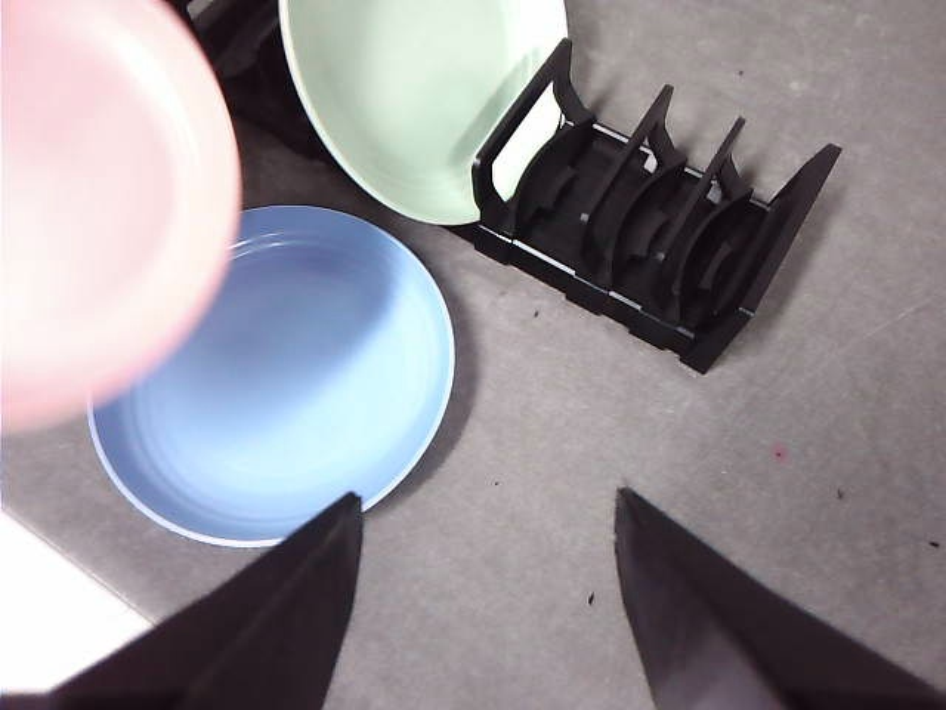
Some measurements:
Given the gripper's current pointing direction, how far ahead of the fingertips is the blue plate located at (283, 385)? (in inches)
For the fingertips to be even with the blue plate located at (283, 385), the arm must advance 9.7 in.
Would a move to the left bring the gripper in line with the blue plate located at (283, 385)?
yes
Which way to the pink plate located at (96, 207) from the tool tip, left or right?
Aligning the TCP with the pink plate located at (96, 207) requires a shift to the left.
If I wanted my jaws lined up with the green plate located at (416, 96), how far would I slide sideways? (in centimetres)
Taken left-right from the claw, the green plate located at (416, 96) is located 4.0 cm left.
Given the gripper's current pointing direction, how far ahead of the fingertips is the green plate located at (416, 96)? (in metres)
Projected onto the approach axis, the distance from the fingertips to the green plate located at (416, 96) comes to 0.312 m.
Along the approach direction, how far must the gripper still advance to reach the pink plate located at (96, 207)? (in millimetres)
The forward offset of the pink plate located at (96, 207) from the gripper's fingertips along the tool axis is 178 mm.
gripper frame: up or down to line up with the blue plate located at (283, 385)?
For pointing at the blue plate located at (283, 385), the required vertical shift in the end effector's frame is down.
